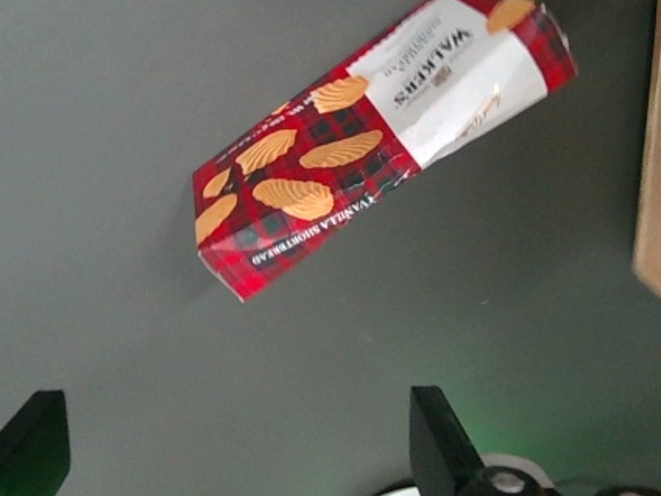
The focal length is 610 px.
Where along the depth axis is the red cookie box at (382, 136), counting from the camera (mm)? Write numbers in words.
Three hundred eleven millimetres.
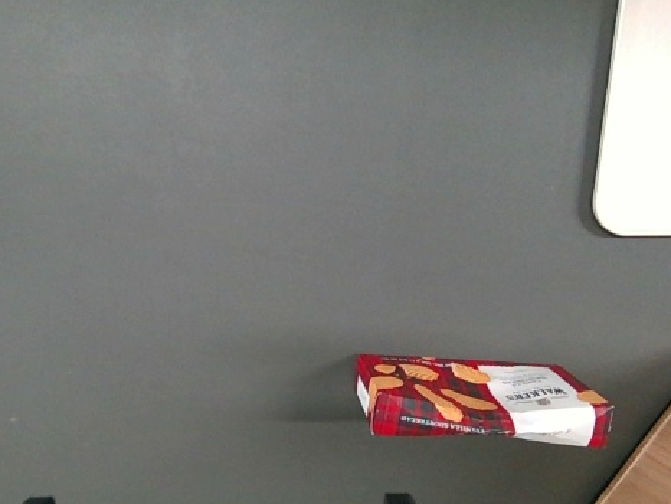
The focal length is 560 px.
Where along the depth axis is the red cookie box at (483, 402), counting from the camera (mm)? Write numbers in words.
Five hundred eight millimetres.
